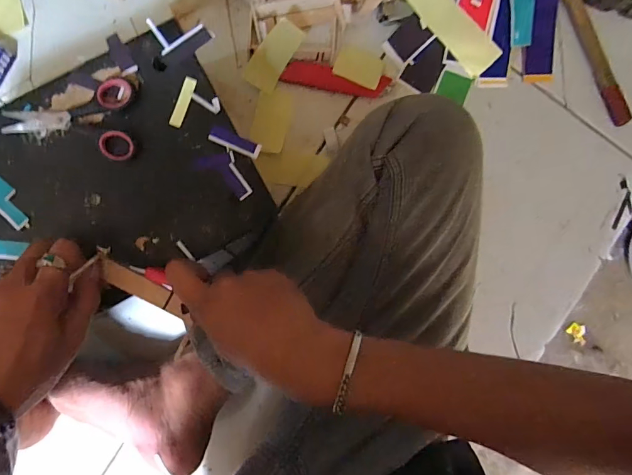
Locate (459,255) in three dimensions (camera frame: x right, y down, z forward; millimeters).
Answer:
(136, 16, 401)

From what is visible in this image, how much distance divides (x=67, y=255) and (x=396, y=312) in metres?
0.298

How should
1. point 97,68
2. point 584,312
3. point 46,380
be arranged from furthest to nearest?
point 584,312 → point 97,68 → point 46,380

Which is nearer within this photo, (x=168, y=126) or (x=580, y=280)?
(x=168, y=126)

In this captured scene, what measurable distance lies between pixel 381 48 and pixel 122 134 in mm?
327

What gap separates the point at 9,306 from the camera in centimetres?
27.0

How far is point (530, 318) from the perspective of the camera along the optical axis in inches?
22.02

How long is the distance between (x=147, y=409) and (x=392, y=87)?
0.471 meters

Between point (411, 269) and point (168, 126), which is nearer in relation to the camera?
point (168, 126)

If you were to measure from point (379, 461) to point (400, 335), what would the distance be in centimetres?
11.0

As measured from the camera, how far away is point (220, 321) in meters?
0.303

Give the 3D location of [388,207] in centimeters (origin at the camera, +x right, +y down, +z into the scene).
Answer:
(6.9, -3.0, 39.6)

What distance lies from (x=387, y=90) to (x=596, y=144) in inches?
11.24

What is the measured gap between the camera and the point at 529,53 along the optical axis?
523 millimetres

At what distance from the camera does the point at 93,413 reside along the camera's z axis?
0.432 m

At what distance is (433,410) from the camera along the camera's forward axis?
1.053ft

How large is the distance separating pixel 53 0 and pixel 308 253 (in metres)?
0.424

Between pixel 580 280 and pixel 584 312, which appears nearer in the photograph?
pixel 580 280

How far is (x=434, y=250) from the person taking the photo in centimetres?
39.4

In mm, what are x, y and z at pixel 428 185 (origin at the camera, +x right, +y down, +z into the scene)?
(104, -49, 385)

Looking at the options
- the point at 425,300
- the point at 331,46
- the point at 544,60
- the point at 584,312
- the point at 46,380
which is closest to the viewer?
the point at 46,380

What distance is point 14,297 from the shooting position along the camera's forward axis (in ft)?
0.896

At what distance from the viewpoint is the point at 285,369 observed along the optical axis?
0.285 meters
